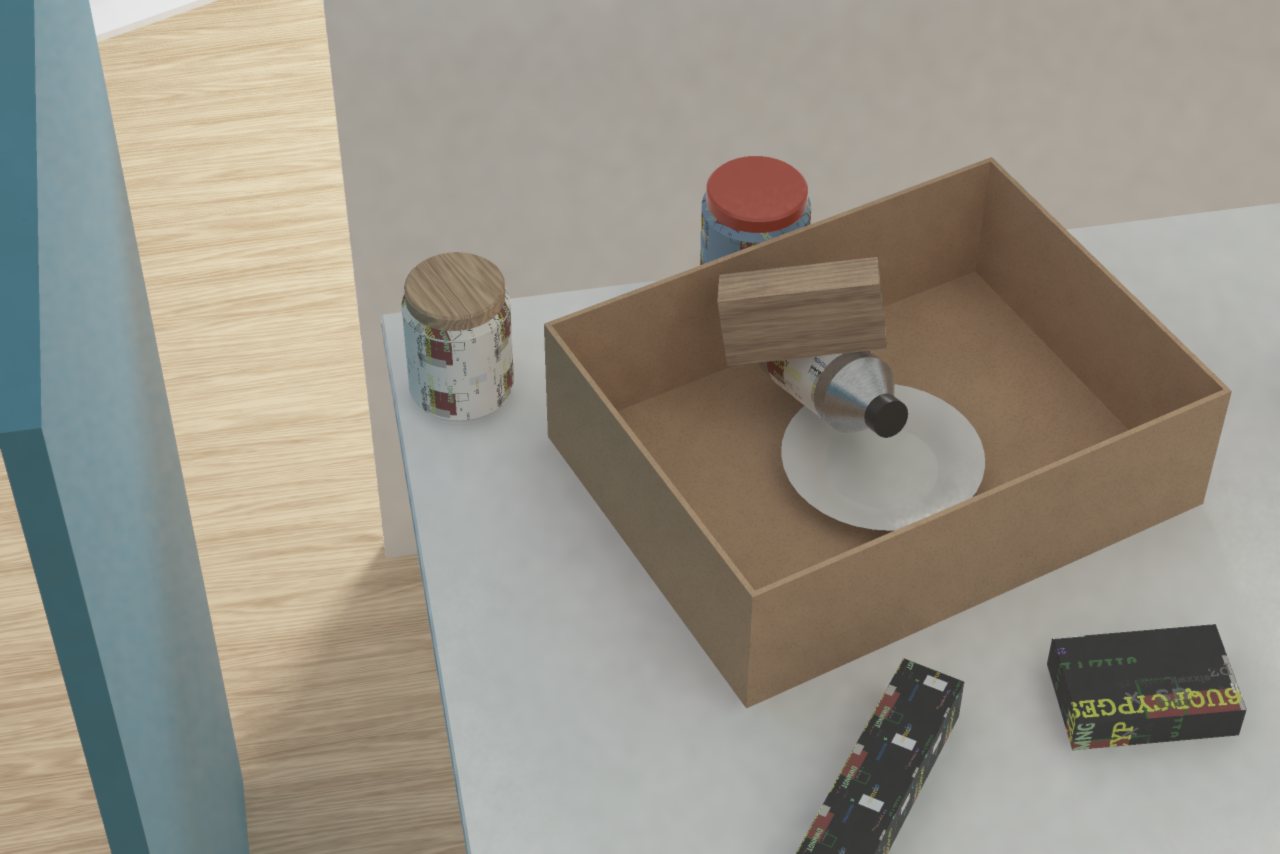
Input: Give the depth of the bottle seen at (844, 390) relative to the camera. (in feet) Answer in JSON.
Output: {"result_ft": 5.8}
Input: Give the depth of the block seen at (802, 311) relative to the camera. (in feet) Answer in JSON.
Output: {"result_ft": 5.8}
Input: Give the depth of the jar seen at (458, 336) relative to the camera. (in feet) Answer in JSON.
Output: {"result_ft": 5.9}
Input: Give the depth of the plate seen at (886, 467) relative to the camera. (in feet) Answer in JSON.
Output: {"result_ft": 5.9}
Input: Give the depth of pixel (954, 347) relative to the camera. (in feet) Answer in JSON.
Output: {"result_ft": 6.3}
